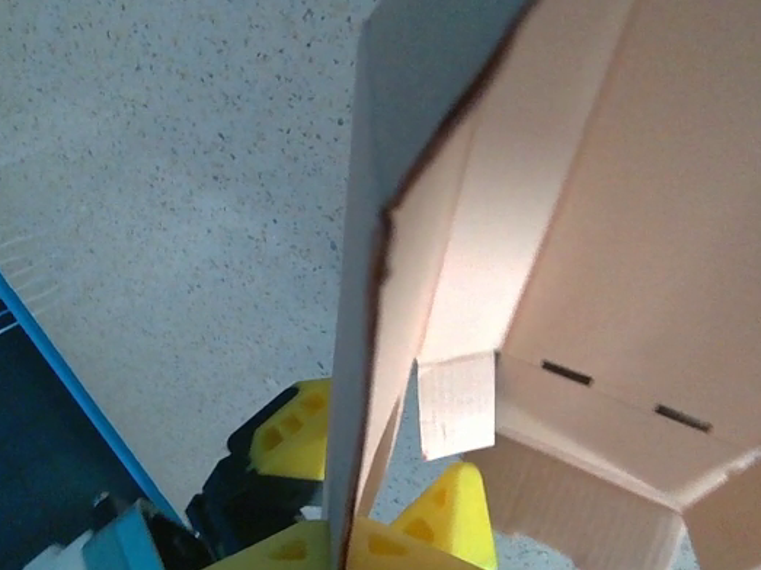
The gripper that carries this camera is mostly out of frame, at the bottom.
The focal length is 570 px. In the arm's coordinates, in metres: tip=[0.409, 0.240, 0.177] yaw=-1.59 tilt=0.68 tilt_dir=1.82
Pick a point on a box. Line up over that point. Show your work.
Box: at (588, 204)
Spot straight below the gripper: (621, 223)
Offset right in the picture ≈ -0.012 m
Offset up in the picture ≈ 0.005 m
Picture right, in the arm's axes = (cos(yaw), sin(yaw)) = (cos(-1.59), sin(-1.59)) = (-0.019, -1.000)
Picture up, in the arm's axes = (-sin(yaw), cos(yaw)) = (1.000, -0.019)
Move = offset right × picture right + offset up × picture up = -0.012 × (-0.019, -1.000) + 0.005 × (1.000, -0.019) = (0.005, 0.012) m
Goal = tip + move = (0.409, 0.240) + (0.005, 0.012) = (0.414, 0.252) m
Length of the move = √(0.005² + 0.012²) = 0.013 m
Lined up already (within 0.02 m)? 0.013 < 0.02, so yes
